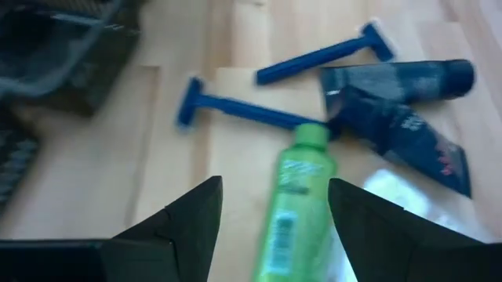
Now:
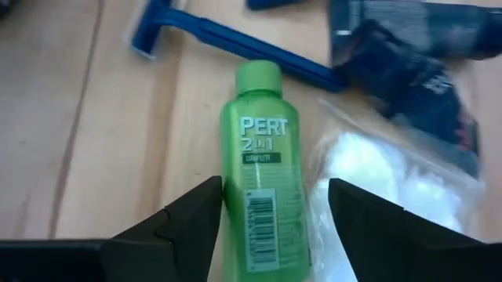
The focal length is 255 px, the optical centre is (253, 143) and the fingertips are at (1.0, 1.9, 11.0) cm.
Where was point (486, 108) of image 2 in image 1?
[471, 136]
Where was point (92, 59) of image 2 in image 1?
[148, 135]
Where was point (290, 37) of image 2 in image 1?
[291, 102]
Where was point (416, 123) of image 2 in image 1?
[403, 156]
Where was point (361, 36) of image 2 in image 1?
[343, 96]
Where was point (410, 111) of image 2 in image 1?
[396, 147]
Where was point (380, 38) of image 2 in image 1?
[356, 96]
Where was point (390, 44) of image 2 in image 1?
[366, 99]
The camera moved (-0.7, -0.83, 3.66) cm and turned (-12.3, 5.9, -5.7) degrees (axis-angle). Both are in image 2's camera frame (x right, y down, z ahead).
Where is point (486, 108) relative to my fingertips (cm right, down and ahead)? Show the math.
Match in image 1: (471, 136)
Lens distortion: small
Corrected for the turn = (471, 136) rotated by (12.3, -5.9, 5.7) degrees = (435, 102)
Shift in x = 435 - 486 = -51 px
Pixels from centre = 435 - 253 = 182 px
Depth = (focal length * move right - pixels from centre * move ahead) / shift = (255 * (-0.7) - 182 * 3.66) / (-51) = (-178.5 - 666.12) / (-51) = -844.62 / (-51) = 16.6 cm
Right of the camera: about 15.4 cm
Down from the camera: about -2.3 cm
Offset = (right, down, depth) - fingertips = (15.4, -2.3, 16.6) - (1.0, 1.9, 11.0) = (14.4, -4.2, 5.6) cm
Between the fingers? no
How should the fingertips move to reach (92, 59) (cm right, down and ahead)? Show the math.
Match in image 1: (148, 135)
Lens distortion: small
Corrected for the turn = (148, 135) rotated by (12.3, -5.9, 5.7) degrees = (116, 64)
Shift in x = 116 - 92 = 24 px
Pixels from centre = 116 - 253 = -137 px
Depth = (focal length * move right - pixels from centre * move ahead) / shift = (255 * (-0.7) - (-137) * 3.66) / 24 = (-178.5 - (-501.42)) / 24 = 322.92 / 24 = 13.5 cm
Right of the camera = (x - centre x) * depth / focal length = (92 - 253) * 13.5 / 255 = -8.5 cm
Down from the camera = (y - centre y) * depth / focal length = (59 - 143) * 13.5 / 255 = -4.4 cm
Offset = (right, down, depth) - fingertips = (-8.5, -4.4, 13.5) - (1.0, 1.9, 11.0) = (-9.5, -6.3, 2.5) cm
Between the fingers? no
